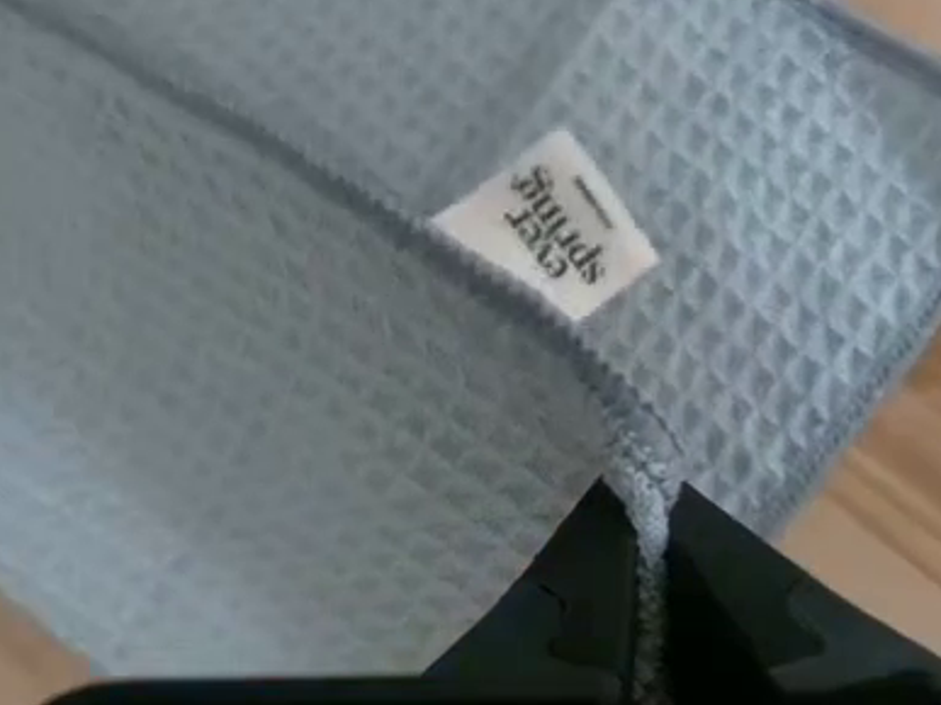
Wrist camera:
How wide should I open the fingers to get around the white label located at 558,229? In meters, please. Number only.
0.028

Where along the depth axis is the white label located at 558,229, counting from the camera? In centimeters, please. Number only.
16.6

